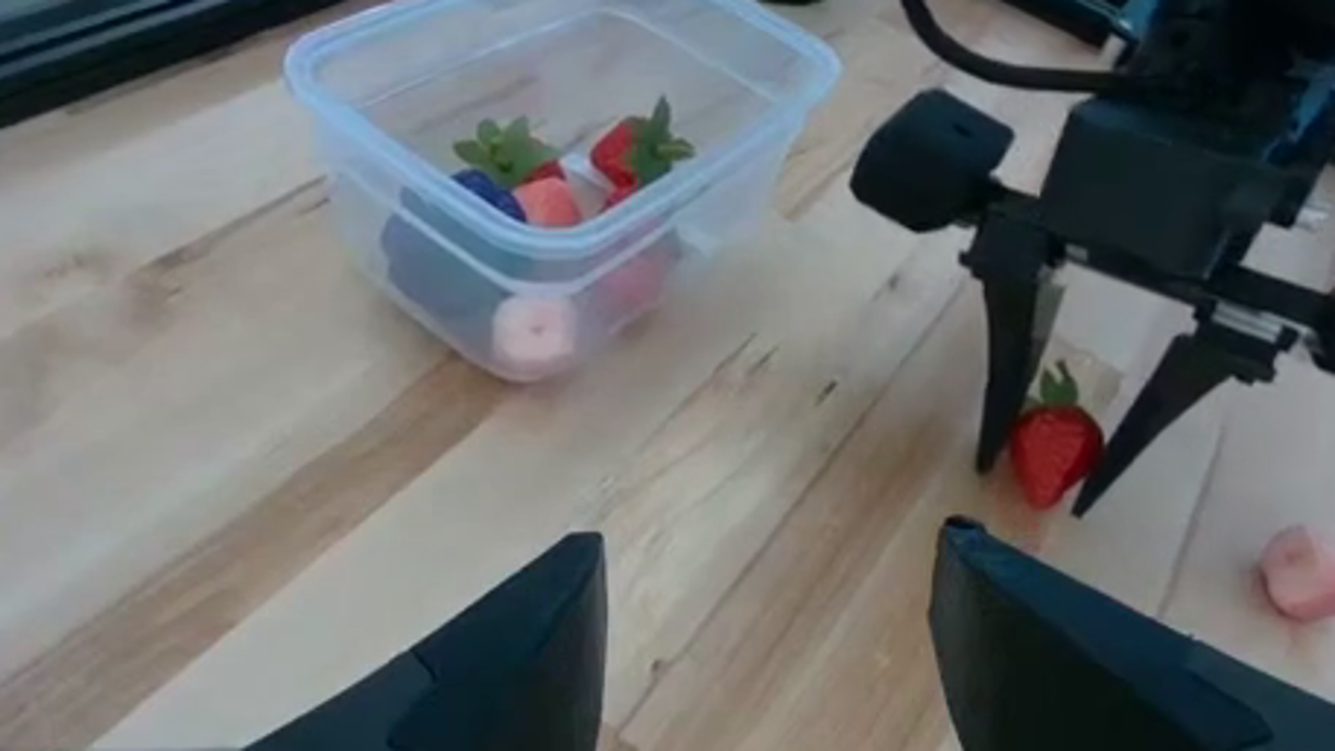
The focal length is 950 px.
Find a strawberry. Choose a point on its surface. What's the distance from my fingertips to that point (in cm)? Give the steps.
Where the fingertips would meet: at (762, 570), depth ≈ 11.0 cm
Strawberry: at (1058, 442), depth ≈ 32.6 cm
Ahead = object depth − fingertip depth = 32.6 − 11.0 = 21.6 cm
Right of the fingertips ≈ 12.2 cm
Down from the fingertips ≈ -0.6 cm
Distance = √(ahead² + right² + down²) = √(21.6² + 12.2² + (-0.6)²) = 24.8 cm
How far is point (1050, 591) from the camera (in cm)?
8.5
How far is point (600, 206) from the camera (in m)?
0.39
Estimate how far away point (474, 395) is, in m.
0.32
